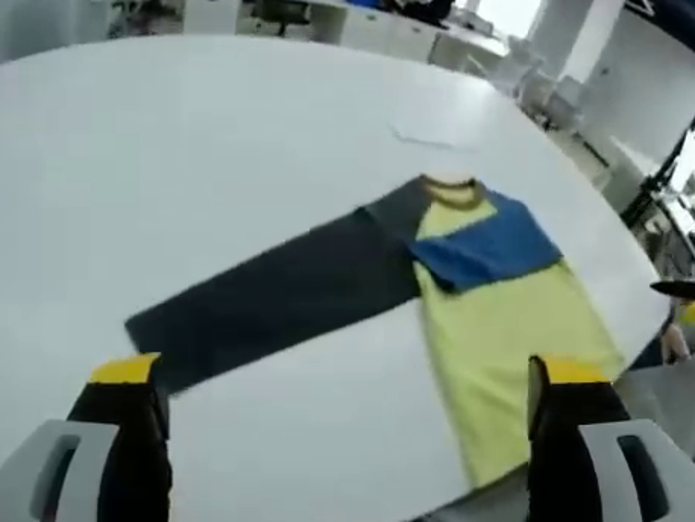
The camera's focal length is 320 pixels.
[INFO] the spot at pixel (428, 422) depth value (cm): 28.3
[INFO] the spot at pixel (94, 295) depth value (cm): 26.0
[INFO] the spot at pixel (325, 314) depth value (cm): 33.1
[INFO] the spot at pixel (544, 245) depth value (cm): 49.6
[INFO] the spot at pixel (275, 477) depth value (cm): 22.1
